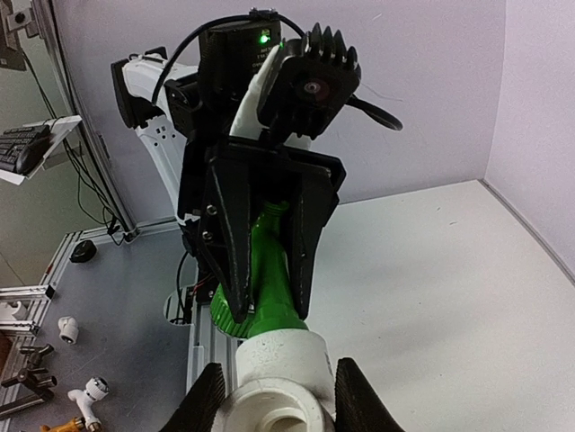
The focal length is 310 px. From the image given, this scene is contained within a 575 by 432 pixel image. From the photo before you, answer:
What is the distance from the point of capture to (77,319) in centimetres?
57.5

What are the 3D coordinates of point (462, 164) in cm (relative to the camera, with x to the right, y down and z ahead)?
(53.9, -15.6, 80.5)

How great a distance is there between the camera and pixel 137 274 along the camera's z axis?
0.675 m

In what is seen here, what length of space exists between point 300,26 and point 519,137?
0.625 metres

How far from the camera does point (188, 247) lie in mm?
605

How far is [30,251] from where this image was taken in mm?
1232

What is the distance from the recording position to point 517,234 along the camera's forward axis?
60.6cm

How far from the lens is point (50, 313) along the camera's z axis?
592mm

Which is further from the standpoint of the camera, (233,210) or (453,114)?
(453,114)

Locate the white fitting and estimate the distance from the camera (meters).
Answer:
(278,368), 0.098 meters

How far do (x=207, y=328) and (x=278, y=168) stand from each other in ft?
1.495

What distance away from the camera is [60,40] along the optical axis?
464 mm

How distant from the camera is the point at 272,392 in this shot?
0.265 feet

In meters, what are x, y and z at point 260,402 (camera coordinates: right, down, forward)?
(-0.006, 0.056, 0.081)

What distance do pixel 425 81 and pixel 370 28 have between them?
196mm

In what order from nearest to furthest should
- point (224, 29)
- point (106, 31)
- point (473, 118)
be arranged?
point (224, 29) → point (106, 31) → point (473, 118)

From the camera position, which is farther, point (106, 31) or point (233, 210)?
point (106, 31)

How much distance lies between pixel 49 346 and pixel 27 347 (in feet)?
0.272

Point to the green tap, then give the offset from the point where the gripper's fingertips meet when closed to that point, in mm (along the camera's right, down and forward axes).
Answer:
(269, 271), offset (-8, -25, 53)
